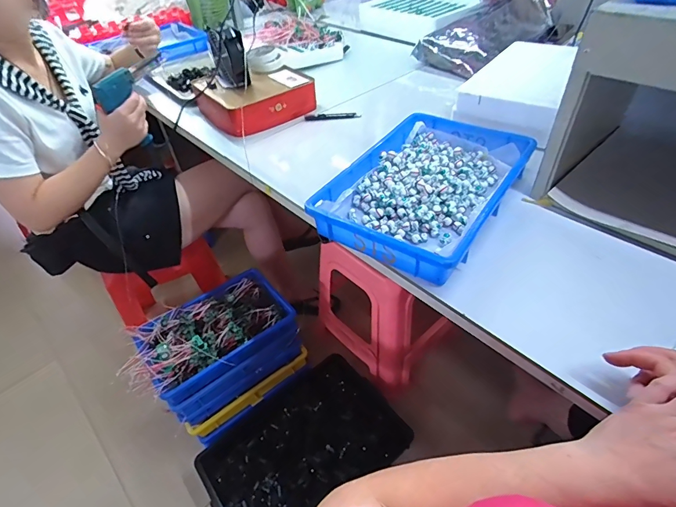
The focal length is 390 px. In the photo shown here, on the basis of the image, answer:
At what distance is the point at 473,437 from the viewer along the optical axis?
117.5cm

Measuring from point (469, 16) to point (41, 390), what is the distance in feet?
5.89

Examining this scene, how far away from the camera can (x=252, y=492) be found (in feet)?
3.37

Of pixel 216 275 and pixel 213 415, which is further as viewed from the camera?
pixel 216 275

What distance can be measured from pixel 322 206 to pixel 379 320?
52.1 cm

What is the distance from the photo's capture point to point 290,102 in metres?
0.90

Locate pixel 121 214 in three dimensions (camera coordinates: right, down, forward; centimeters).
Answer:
(-52.6, -9.4, 94.8)

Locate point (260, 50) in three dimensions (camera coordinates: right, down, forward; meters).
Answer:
(-0.196, -0.512, 0.985)

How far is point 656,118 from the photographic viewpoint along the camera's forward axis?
2.014ft

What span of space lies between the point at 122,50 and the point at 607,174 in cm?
124.4

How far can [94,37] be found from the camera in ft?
4.20

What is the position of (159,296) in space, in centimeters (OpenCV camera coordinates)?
(-70.6, 16.9, 154.2)

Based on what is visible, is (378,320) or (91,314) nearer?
(378,320)

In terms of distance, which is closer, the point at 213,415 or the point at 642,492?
the point at 642,492

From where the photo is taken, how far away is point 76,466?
114.4 centimetres

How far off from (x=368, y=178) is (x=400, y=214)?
10.0 centimetres

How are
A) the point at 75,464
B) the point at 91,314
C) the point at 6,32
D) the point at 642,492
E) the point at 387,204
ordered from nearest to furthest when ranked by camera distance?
the point at 642,492
the point at 387,204
the point at 6,32
the point at 75,464
the point at 91,314

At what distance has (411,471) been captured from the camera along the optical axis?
33.1 centimetres

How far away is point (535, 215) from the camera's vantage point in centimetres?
62.1

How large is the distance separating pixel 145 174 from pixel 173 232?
17.7cm

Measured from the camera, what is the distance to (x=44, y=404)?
1312 millimetres

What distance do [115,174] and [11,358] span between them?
1.07 metres

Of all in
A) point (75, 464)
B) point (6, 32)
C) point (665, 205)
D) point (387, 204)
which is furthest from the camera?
point (75, 464)
